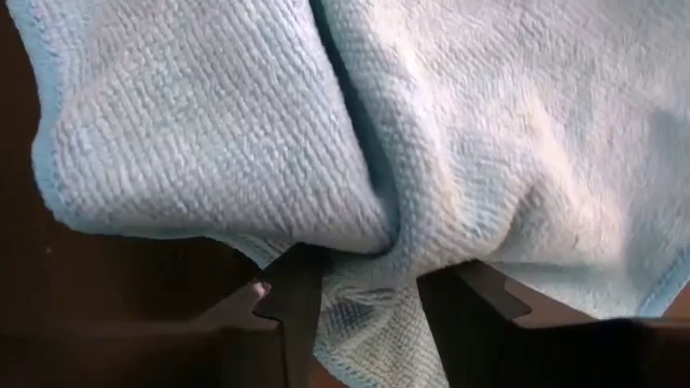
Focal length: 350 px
The pale towel at (356, 129) is located 4 cm from the end effector's fingertips.
